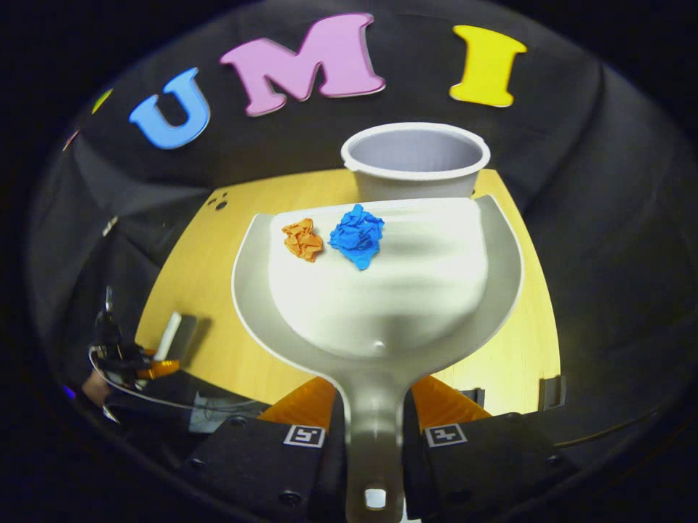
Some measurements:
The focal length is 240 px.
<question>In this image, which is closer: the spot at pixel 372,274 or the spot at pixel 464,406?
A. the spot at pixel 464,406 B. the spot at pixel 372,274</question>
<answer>A</answer>
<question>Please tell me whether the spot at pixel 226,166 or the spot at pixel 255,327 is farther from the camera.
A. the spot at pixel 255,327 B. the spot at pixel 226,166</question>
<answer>B</answer>
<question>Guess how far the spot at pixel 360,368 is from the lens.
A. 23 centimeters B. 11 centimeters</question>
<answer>B</answer>
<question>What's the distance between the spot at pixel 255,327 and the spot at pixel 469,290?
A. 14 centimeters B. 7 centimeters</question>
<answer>A</answer>
